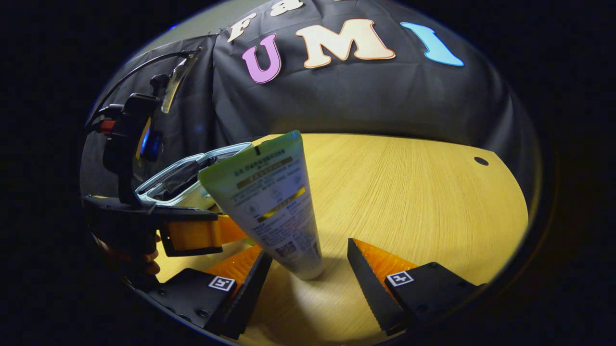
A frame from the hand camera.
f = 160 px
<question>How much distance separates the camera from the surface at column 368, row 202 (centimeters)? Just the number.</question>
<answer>24.5</answer>
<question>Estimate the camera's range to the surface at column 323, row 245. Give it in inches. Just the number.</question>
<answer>7.4</answer>
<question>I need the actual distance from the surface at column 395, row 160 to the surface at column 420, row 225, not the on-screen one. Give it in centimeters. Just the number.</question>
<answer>22.9</answer>
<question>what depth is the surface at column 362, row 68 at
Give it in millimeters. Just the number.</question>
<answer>398</answer>
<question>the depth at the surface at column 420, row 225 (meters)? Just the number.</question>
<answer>0.172</answer>
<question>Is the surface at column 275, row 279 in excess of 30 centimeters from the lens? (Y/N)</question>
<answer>N</answer>
